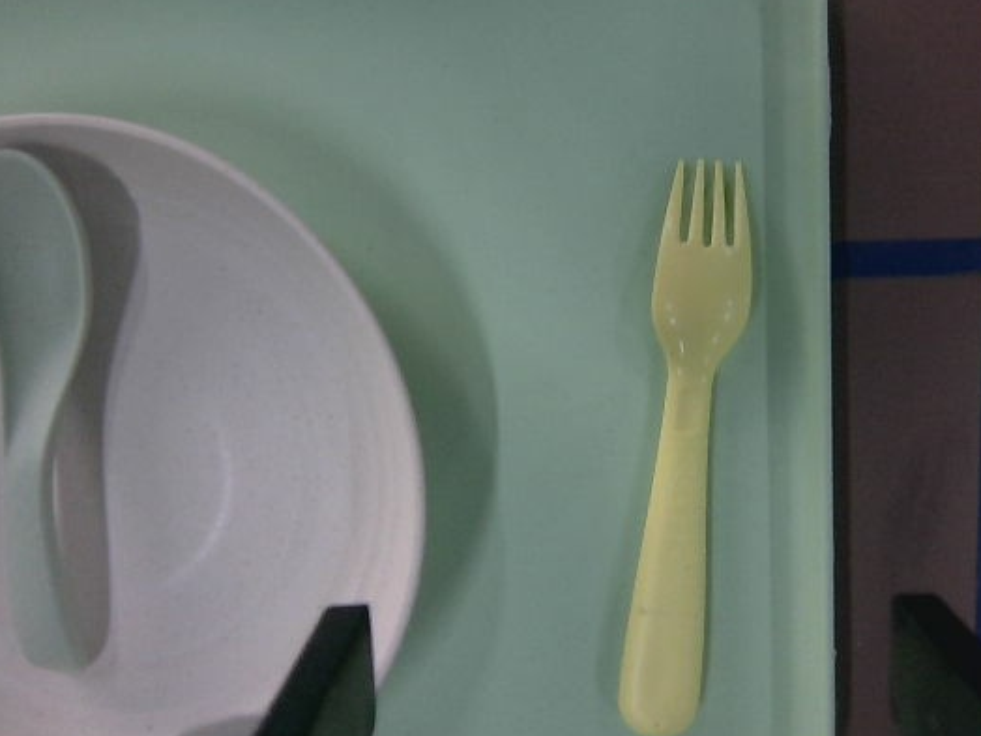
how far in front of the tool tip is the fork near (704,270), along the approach About 6.6 centimeters
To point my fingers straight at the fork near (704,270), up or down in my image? Up
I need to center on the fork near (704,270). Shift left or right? Right
